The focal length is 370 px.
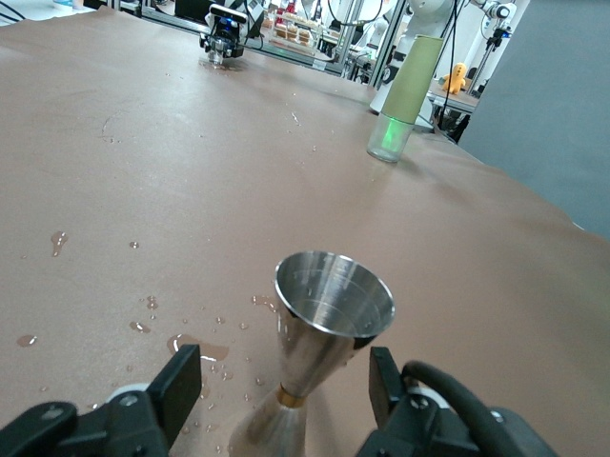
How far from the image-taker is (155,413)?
0.11m

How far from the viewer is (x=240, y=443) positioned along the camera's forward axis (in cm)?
19.5

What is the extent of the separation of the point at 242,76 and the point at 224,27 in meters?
0.14

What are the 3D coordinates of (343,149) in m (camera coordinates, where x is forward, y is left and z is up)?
(0.733, -0.071, 0.164)

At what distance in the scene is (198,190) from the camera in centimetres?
42.3

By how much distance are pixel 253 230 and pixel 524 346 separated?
288 millimetres

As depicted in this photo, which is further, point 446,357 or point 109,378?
point 446,357

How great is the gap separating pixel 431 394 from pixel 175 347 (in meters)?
0.18

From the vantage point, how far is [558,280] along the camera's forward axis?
499mm

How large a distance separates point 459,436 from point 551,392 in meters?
0.27

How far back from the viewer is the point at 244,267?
0.33m

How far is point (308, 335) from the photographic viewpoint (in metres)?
0.13

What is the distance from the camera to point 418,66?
67.2cm

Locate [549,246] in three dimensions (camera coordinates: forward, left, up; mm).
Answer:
(603, -398, -22)

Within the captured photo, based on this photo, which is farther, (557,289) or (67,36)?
(67,36)

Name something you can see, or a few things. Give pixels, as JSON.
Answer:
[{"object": "upright steel jigger", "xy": [325, 328]}]

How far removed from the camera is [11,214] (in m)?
0.30
